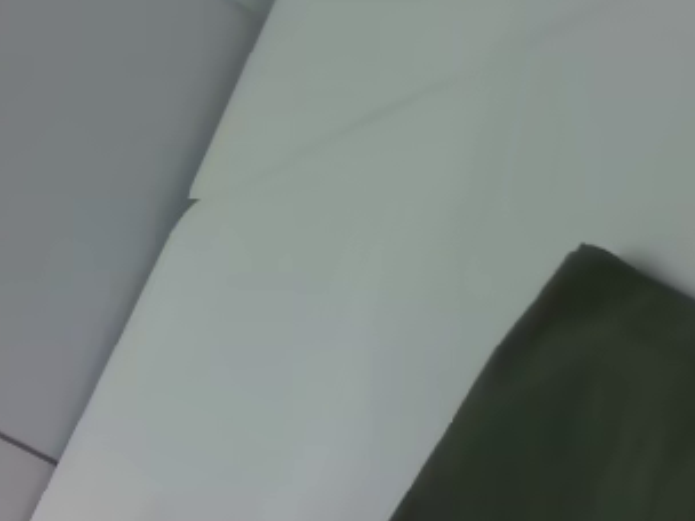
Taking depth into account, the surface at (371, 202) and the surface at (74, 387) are 33.8 cm apart.
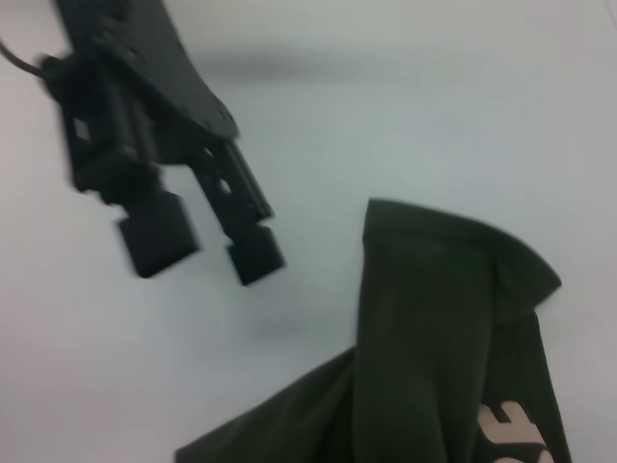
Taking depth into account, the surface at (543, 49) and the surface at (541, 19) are 4.0 cm apart.
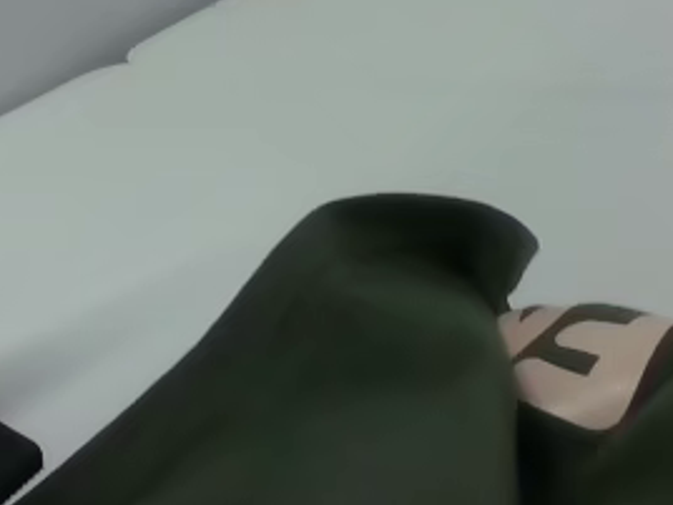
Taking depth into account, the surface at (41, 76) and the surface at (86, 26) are 4.9 cm apart.
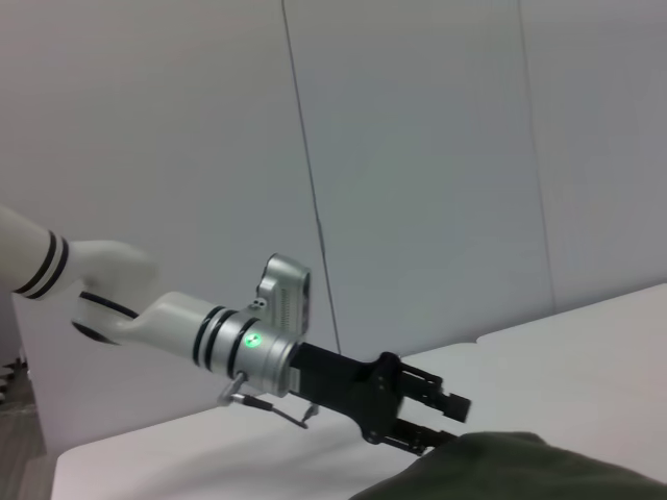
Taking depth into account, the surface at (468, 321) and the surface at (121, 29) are 64.7 cm apart.
